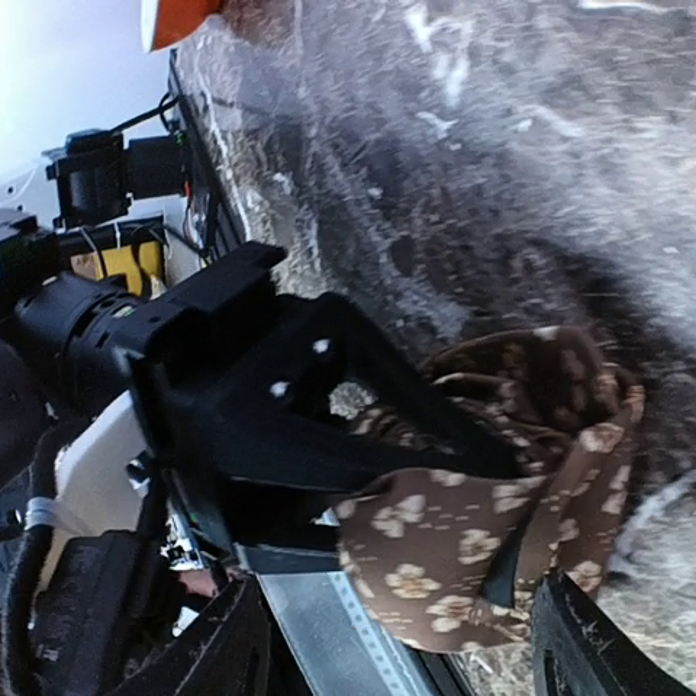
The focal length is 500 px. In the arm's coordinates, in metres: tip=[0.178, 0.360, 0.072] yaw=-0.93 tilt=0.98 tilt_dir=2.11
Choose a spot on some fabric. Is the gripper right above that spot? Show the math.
Fabric: at (422, 535)
Spot straight below the gripper: (588, 493)
Error right in the image ≈ -0.008 m
Error up in the image ≈ 0.006 m, ignoring height (the point only appears below the landing spot because of the viewpoint)
Image right, in the arm's axes = (cos(yaw), sin(yaw)) = (cos(-0.93), sin(-0.93)) = (0.598, -0.802)
Image up, in the arm's axes = (-sin(yaw), cos(yaw)) = (0.802, 0.598)
Move = error right * image right + error up * image up = -0.008 * (0.598, -0.802) + 0.006 * (0.802, 0.598) = (0.000, 0.010) m
Goal = tip + move = (0.178, 0.360) + (0.000, 0.010) = (0.178, 0.370) m
Length of the move = sqrt(0.000^2 + 0.010^2) = 0.010 m
Lined up (within 0.02 m)? 0.010 < 0.02, so yes
